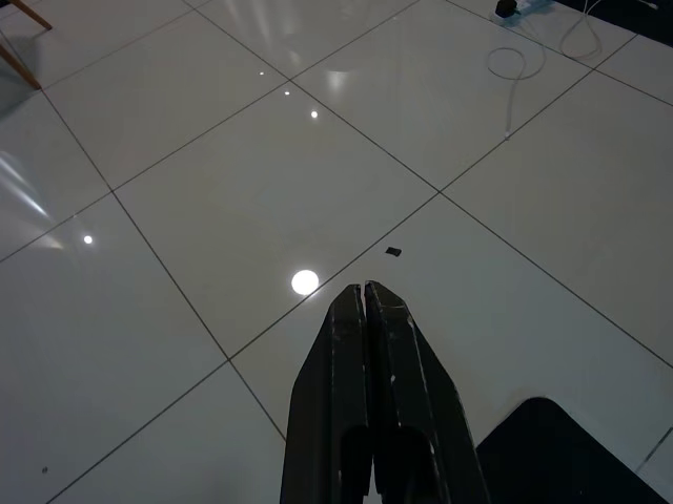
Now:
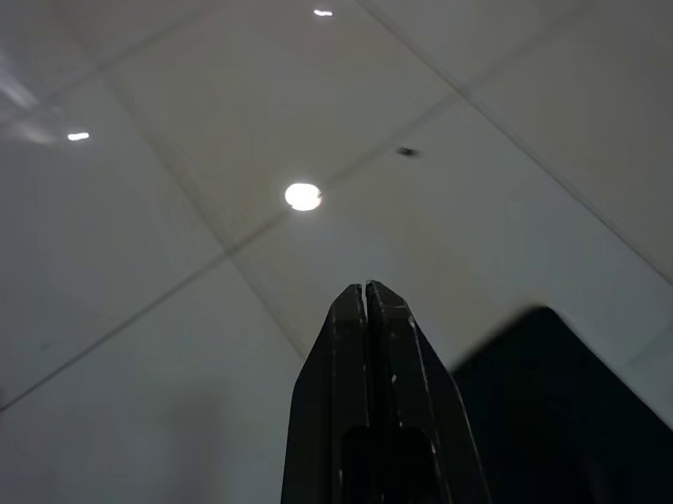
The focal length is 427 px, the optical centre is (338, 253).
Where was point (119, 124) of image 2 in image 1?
[125, 239]
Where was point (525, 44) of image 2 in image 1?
[494, 145]
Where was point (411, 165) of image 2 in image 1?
[399, 262]
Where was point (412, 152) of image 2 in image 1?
[399, 251]
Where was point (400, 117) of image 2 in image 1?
[385, 217]
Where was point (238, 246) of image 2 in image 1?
[236, 350]
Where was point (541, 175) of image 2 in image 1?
[523, 264]
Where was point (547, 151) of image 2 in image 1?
[526, 241]
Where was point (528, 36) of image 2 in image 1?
[496, 138]
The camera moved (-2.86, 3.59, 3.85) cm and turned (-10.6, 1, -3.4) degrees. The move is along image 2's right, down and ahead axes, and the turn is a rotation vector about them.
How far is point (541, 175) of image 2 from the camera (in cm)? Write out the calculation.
Same point in image 1: (523, 264)
Lens distortion: small
With the camera's turn undone = (523, 264) rotated by (10.6, -1, 3.4) degrees = (517, 196)
Disparity in x = 517 - 541 = -24 px
Pixels from centre = 517 - 338 = 179 px
Depth = (focal length * move right - pixels from centre * move ahead) / disparity = (427 * (-2.86) - 179 * 3.85) / (-24) = (-1221.22 - 689.15) / (-24) = -1910.37 / (-24) = 79.6 cm
